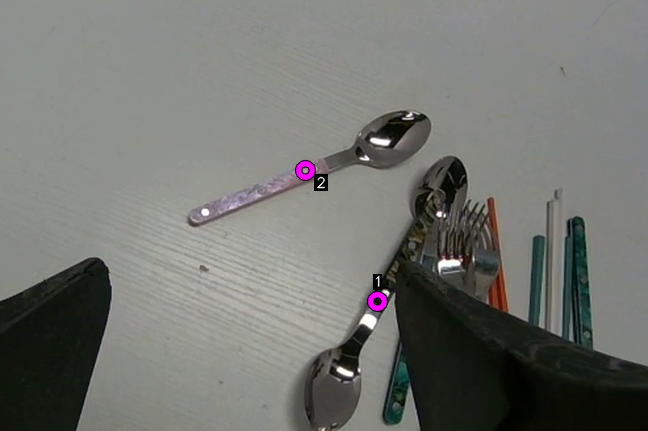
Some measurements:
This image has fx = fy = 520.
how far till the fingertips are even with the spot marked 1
Looks like 11.2cm.
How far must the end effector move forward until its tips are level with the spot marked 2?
Roughly 20.1cm.
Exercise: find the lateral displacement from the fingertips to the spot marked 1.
Roughly 8.6cm to the right for the spot marked 1.
